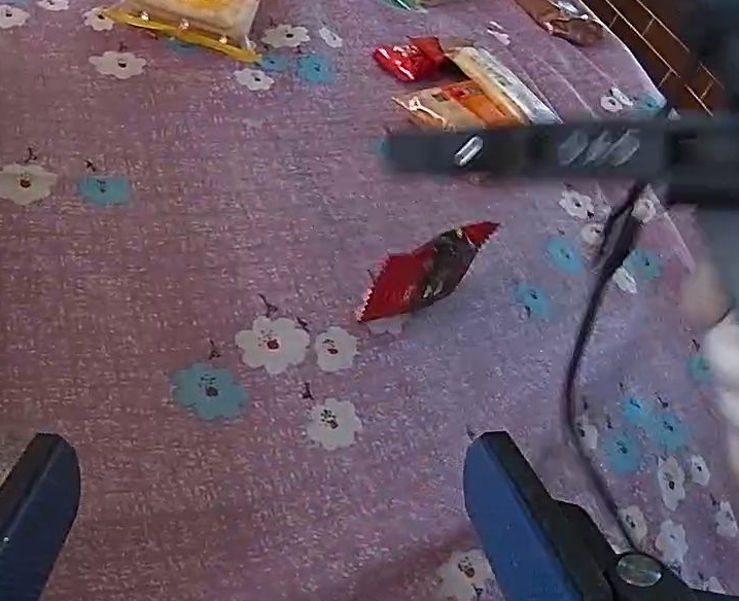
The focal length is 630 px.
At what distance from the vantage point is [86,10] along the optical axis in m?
0.29

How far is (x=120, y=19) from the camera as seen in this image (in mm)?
273

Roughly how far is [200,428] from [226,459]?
0.50 inches

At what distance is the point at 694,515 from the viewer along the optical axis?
10.15 inches

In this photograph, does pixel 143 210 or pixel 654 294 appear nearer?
pixel 143 210

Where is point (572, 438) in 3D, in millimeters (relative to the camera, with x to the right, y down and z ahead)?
(86, 58, 253)

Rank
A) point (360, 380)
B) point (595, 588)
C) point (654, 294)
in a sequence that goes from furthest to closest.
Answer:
point (654, 294)
point (360, 380)
point (595, 588)

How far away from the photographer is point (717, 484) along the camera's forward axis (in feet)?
0.91

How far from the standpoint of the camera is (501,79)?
1.208 ft

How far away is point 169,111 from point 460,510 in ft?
0.68

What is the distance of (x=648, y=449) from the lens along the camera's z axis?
0.27 metres

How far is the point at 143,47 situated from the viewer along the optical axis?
0.944 ft

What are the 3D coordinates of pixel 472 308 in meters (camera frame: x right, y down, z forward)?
(0.045, 0.003, 0.275)

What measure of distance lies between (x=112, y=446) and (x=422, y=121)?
0.770 feet

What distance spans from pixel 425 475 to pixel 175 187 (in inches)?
5.74

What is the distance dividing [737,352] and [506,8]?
17.77 inches

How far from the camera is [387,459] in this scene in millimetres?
209

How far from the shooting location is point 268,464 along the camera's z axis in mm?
189

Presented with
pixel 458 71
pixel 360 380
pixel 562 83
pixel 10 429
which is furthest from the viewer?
pixel 562 83

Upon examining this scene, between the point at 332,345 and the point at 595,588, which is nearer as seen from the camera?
the point at 595,588

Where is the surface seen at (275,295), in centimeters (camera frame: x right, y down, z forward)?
(-3.5, -0.2, 23.1)

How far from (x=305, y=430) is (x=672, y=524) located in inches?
6.86

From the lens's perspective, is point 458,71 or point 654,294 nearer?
point 654,294
